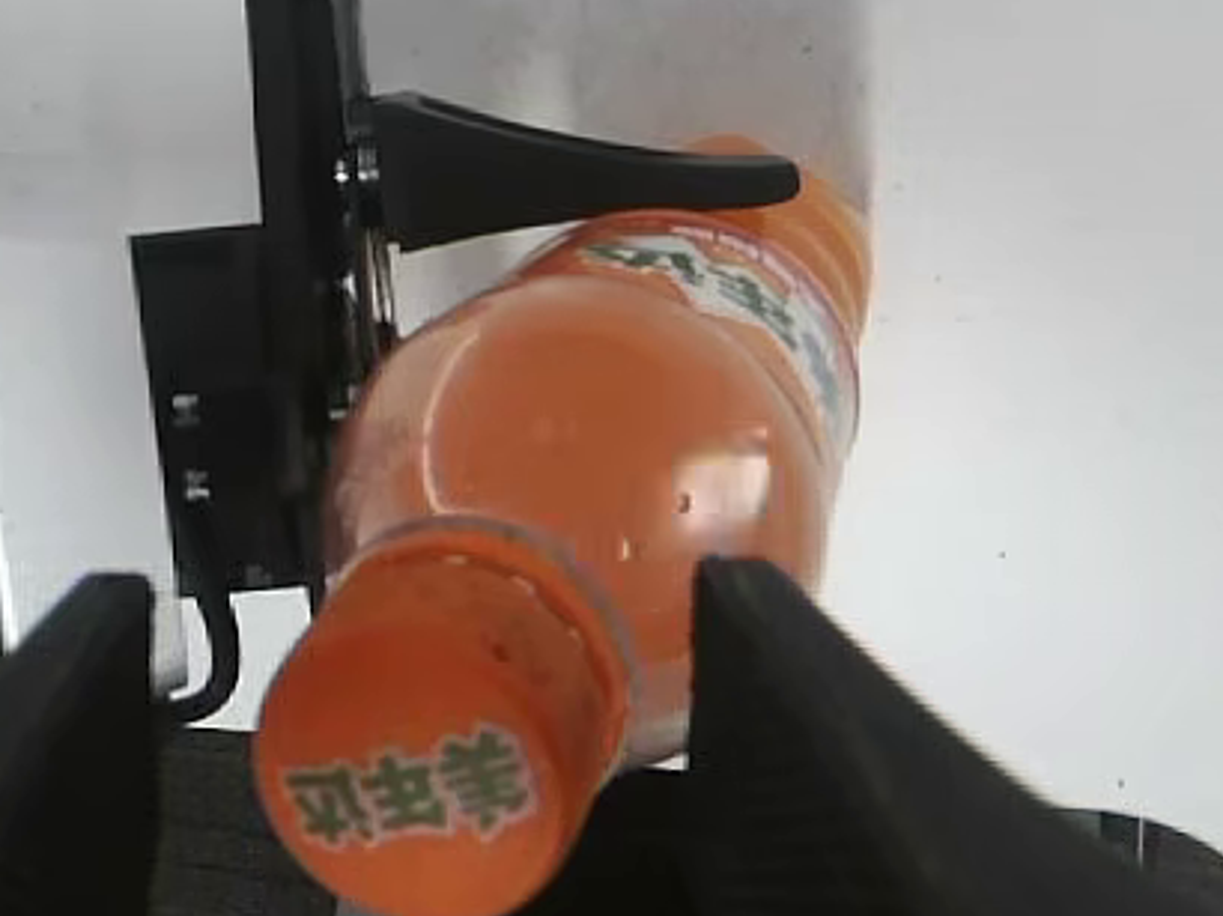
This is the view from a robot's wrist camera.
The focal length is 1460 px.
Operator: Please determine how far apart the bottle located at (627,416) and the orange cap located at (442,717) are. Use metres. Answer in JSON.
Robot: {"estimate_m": 0.046}
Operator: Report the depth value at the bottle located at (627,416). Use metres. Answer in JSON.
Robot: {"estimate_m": 0.159}
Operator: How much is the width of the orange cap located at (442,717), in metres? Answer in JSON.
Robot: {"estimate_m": 0.030}
